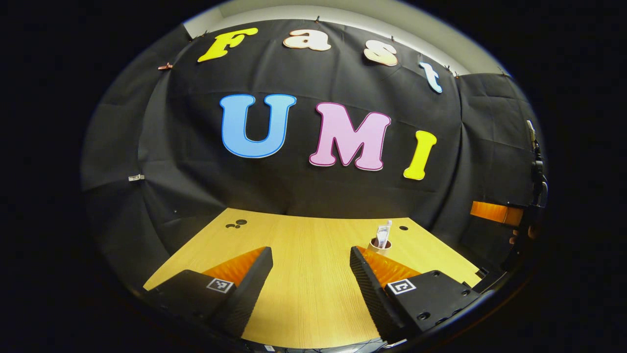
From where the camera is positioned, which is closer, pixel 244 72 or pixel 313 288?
pixel 313 288

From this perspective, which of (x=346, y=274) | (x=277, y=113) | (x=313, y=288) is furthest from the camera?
(x=277, y=113)

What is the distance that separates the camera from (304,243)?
57.3 centimetres

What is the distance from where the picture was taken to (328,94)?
1.902 feet

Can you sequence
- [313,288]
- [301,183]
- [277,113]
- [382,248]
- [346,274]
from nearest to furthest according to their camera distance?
[313,288]
[346,274]
[382,248]
[277,113]
[301,183]

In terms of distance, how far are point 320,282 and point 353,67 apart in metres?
0.97

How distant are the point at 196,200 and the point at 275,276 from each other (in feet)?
1.94

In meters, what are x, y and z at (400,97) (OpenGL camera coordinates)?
(0.427, 0.467, -0.577)

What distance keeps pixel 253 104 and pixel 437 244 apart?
44.38 inches

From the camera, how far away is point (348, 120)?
622 millimetres

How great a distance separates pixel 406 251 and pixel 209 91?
1.21 metres

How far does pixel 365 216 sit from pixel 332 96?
70.3cm

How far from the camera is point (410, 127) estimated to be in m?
0.64

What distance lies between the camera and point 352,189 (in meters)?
0.74

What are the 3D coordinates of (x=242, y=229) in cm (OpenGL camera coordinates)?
(-30.1, -23.0, -59.4)

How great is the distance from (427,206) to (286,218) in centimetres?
87.2

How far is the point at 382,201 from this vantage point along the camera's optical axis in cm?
77.9

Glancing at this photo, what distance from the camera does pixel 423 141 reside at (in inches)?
26.19

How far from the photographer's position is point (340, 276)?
402 mm

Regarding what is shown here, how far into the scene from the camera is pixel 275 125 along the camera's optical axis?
60.5cm

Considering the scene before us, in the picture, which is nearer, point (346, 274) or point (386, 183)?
point (346, 274)

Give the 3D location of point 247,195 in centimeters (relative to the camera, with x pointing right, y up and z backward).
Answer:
(-32.3, -7.7, -72.1)

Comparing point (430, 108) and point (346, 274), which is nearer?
point (346, 274)
